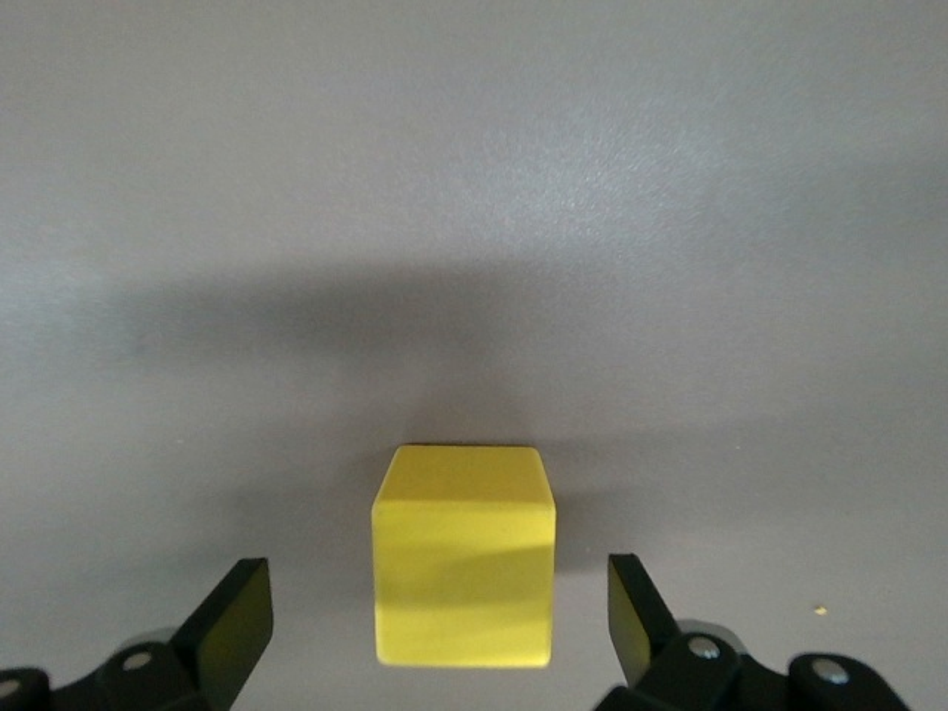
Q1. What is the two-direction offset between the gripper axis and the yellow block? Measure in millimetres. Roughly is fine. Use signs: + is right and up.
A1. [7, 18]

